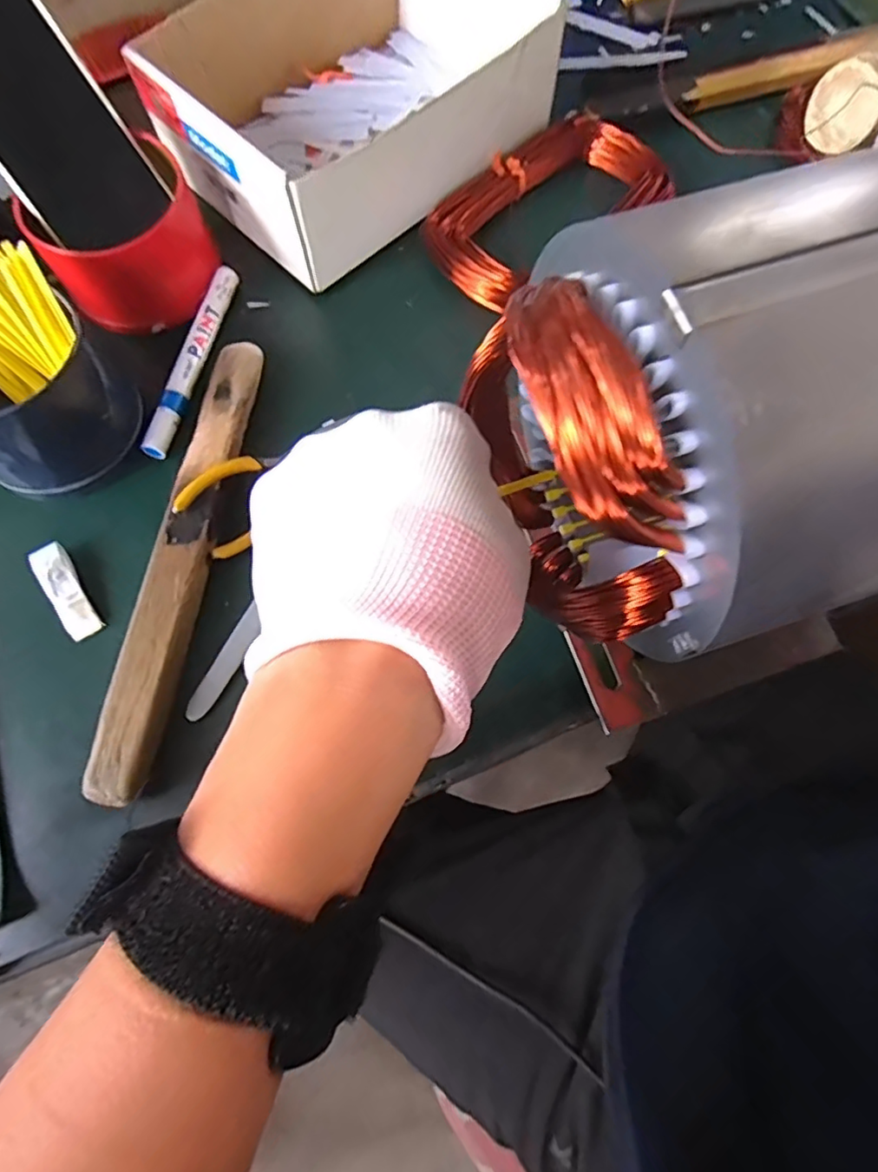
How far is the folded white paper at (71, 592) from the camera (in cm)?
33.6
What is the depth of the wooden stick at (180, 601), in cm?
33.7
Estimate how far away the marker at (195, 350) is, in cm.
38.0
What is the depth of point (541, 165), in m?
0.401
